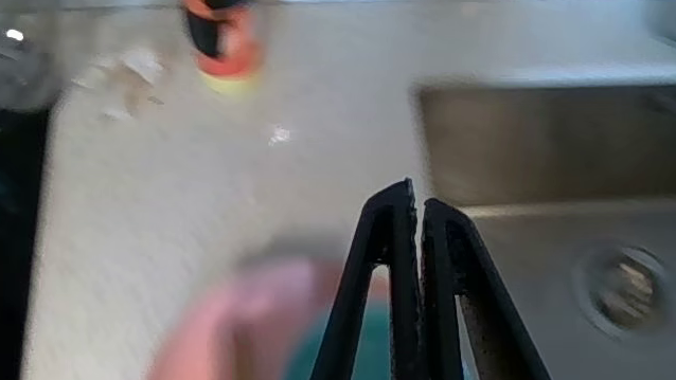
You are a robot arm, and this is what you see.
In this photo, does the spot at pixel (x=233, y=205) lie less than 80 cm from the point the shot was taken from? yes
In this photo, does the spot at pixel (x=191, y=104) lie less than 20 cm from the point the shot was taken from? no
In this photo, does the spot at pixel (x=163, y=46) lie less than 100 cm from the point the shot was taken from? yes
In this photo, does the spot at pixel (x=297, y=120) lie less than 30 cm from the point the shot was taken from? no
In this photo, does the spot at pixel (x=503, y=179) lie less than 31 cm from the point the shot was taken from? no
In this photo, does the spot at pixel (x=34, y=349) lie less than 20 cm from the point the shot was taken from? no
